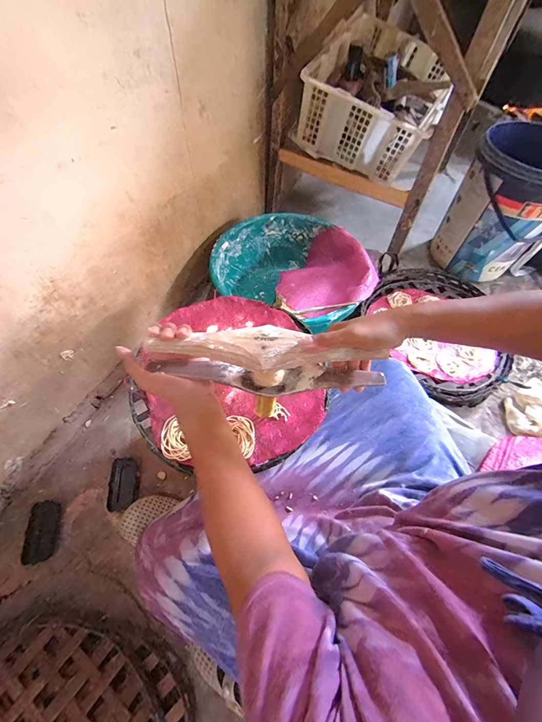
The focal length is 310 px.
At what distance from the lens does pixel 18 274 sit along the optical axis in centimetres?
51.0

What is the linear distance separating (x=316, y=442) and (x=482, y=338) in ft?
1.138

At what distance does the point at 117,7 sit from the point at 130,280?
0.447 m

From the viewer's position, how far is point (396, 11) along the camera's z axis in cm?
124.6

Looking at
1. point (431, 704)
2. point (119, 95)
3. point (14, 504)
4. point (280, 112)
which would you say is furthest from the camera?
point (280, 112)

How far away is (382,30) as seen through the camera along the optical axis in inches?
38.90

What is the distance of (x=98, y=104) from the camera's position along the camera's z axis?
517 mm

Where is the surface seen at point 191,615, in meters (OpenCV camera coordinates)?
(-0.119, 0.384, 0.469)

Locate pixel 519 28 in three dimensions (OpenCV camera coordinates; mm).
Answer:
(972, -1301, 1216)

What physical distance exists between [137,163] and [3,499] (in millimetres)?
759

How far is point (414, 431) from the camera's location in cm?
59.5

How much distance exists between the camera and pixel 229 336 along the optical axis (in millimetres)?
383

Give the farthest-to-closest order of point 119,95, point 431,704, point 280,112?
1. point 280,112
2. point 119,95
3. point 431,704

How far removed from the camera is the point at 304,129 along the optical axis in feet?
2.979

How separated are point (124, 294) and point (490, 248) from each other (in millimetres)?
1106

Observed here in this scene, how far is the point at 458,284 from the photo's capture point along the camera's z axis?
1022mm

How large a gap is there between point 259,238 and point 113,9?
23.90 inches

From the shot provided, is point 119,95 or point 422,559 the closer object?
point 422,559

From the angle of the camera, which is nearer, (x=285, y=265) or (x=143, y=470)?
(x=143, y=470)

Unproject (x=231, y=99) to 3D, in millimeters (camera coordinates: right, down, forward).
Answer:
(-101, -668, 794)

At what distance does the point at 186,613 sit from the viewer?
472mm

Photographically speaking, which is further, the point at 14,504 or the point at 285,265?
the point at 285,265

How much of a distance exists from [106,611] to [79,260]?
0.669 metres
